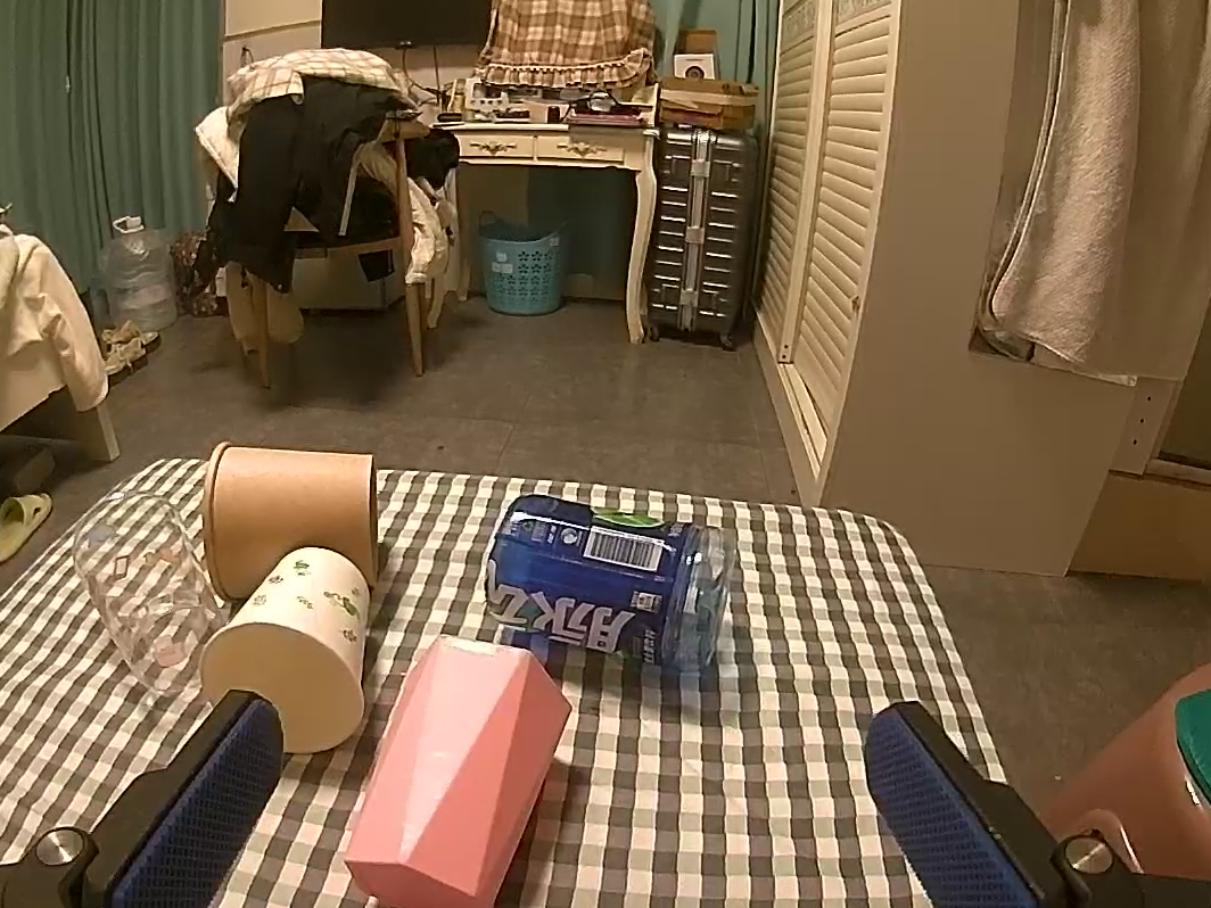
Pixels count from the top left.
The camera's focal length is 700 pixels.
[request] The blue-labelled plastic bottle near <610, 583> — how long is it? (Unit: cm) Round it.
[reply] 11 centimetres
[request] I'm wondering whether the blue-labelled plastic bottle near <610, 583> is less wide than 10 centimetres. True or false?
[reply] true
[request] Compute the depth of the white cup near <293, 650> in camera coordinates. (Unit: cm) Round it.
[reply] 26 centimetres
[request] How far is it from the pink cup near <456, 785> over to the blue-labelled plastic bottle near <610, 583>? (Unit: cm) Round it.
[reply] 12 centimetres
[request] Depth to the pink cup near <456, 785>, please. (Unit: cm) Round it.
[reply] 21 centimetres
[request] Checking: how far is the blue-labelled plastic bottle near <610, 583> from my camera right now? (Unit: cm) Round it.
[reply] 31 centimetres
